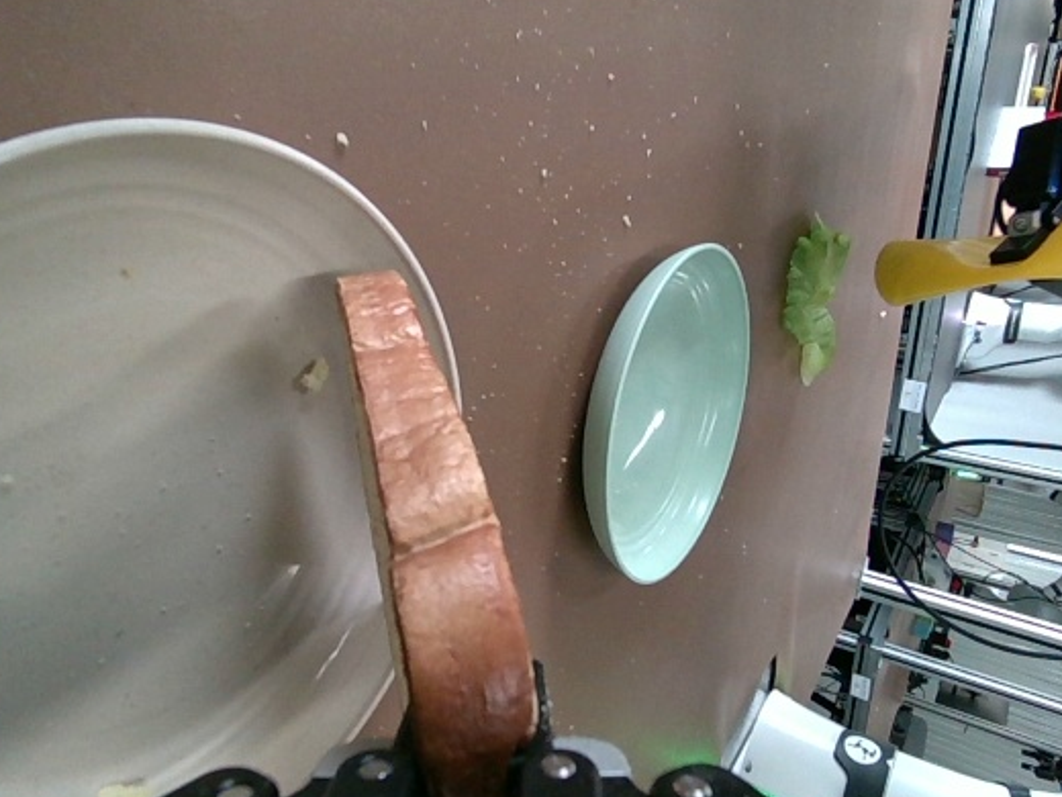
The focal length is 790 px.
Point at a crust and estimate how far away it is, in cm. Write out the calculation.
Pixel: (433, 563)
Edge pixels: (392, 587), (508, 568)
Size in the image = √((508 − 392)² + (587 − 568)²) = 118 px
Actual size ≈ 1.8 cm
Distance = focal length × actual size ÷ size in the image = 790 × 1.8 ÷ 118 = 12.1 cm
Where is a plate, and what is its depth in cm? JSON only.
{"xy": [78, 522], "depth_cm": 18.3}
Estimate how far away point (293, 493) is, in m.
0.240
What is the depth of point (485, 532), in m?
0.128
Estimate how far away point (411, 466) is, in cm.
13.9
